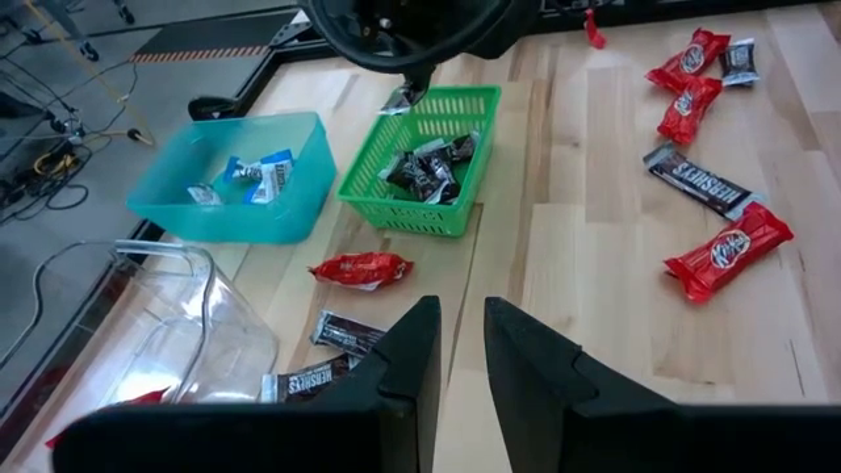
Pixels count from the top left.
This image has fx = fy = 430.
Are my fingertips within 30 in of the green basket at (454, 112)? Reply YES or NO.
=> YES
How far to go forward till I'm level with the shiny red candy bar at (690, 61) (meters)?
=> Still 0.352 m.
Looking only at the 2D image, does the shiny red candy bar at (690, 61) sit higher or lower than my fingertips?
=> In the 2D image, the shiny red candy bar at (690, 61) appears higher than the fingertips.
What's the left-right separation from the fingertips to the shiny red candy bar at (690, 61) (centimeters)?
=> 24.9 cm to the right, approximately.
